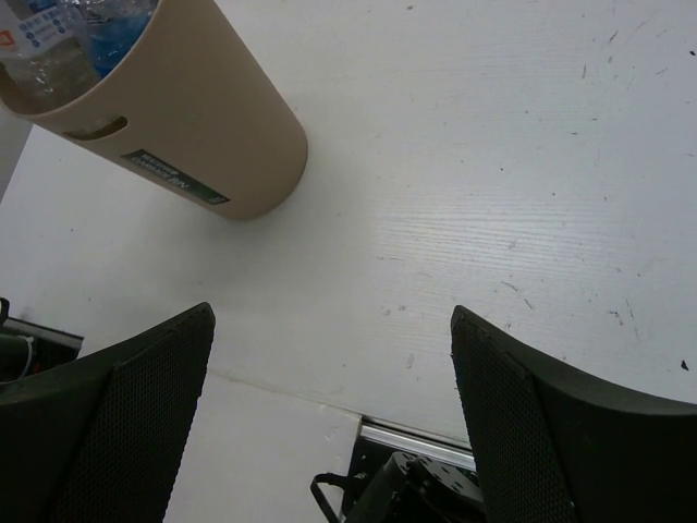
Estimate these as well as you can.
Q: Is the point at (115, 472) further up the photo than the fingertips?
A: no
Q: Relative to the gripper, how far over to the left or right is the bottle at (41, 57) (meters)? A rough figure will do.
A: left: 0.22 m
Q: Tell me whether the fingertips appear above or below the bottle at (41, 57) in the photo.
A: below
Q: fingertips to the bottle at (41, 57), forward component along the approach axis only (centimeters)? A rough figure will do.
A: 23 cm
